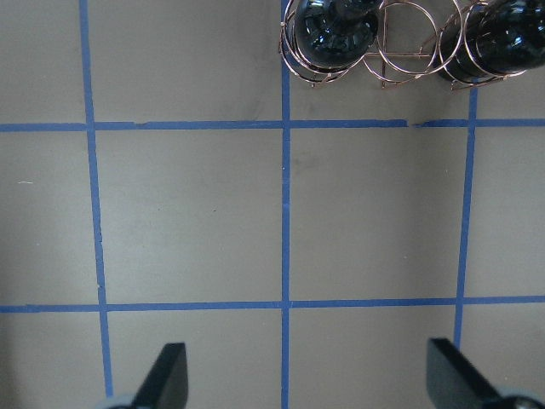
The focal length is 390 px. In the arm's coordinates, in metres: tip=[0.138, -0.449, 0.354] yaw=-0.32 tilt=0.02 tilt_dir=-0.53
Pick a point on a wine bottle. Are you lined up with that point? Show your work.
Wine bottle: at (335, 30)
Where the gripper would land: (280, 222)
Offset right in the picture: about 0.041 m
Offset up in the picture: about 0.178 m
Picture right, in the arm's axes = (cos(yaw), sin(yaw)) = (cos(-0.32), sin(-0.32)) = (0.949, -0.315)
Picture up, in the arm's axes = (-sin(yaw), cos(yaw)) = (0.315, 0.949)
Move = offset right * picture right + offset up * picture up = 0.041 * (0.949, -0.315) + 0.178 * (0.315, 0.949) = (0.095, 0.156) m
New position = tip + move = (0.138, -0.449) + (0.095, 0.156) = (0.233, -0.293) m
Distance to move = sqrt(0.095^2 + 0.156^2) = 0.183 m
Lined up (within 0.02 m)? 0.183 >= 0.02, so no
